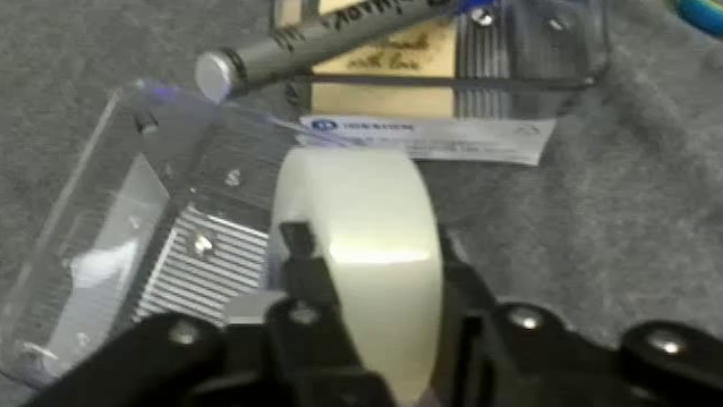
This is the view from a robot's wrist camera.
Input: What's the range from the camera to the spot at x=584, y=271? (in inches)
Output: It's 12 inches away.
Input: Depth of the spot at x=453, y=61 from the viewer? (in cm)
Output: Looks like 33 centimetres.
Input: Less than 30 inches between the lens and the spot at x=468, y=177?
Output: Yes.
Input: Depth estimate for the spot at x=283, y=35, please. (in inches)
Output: The depth is 10 inches.
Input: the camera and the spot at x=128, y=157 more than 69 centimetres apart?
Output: No.
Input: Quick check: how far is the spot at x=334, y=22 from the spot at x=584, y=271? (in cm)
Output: approx 13 centimetres
